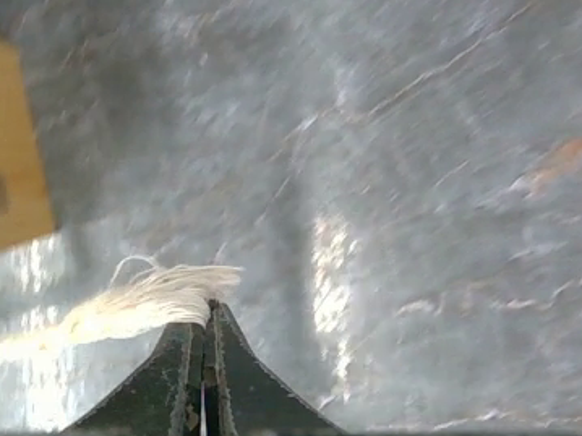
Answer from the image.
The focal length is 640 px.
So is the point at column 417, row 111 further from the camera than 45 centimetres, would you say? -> nope
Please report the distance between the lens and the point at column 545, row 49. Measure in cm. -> 20.5
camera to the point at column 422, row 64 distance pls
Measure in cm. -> 20.3
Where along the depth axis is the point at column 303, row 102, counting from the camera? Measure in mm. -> 203
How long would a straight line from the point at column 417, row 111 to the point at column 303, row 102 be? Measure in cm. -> 3.5
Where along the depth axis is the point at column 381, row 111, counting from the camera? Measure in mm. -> 204
